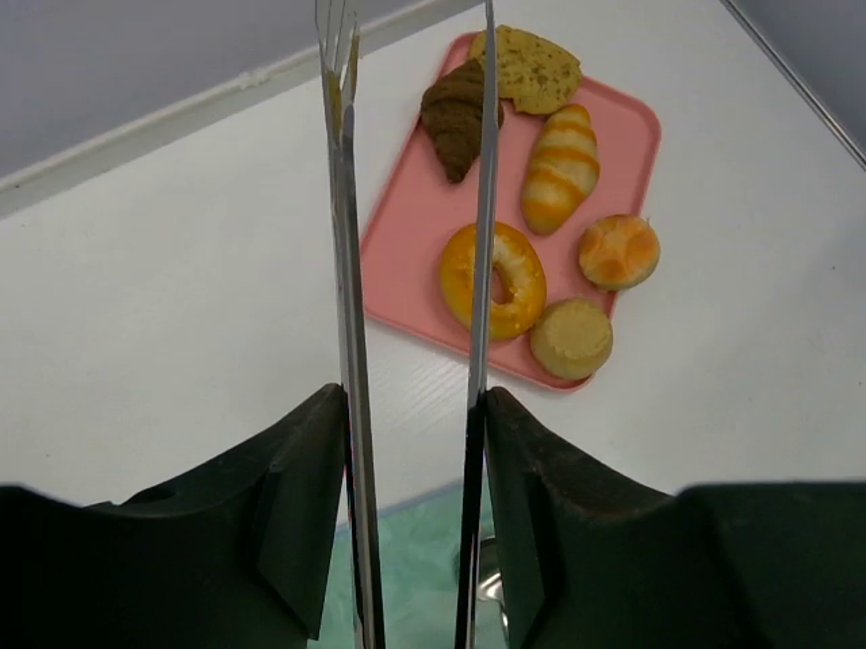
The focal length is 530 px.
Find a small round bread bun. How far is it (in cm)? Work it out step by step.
Pixel: (573, 334)
Opposite edges: (544, 366), (600, 310)
Size in pixels = √((600 - 544)² + (366 - 310)²) = 79 px
Real size ≈ 6.2 cm
Distance from the camera = focal length · real size / size in pixels = 530 · 6.2 / 79 = 41.6 cm
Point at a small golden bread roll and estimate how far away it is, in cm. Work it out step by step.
Pixel: (563, 169)
Opposite edges: (530, 162), (597, 179)
Size in pixels = √((597 - 530)² + (179 - 162)²) = 69 px
Real size ≈ 5.9 cm
Distance from the camera = focal length · real size / size in pixels = 530 · 5.9 / 69 = 45.3 cm
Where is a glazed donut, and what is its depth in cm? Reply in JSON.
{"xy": [516, 260], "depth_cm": 41.9}
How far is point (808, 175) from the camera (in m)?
0.536
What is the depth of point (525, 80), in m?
0.475
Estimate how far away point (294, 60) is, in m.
0.476
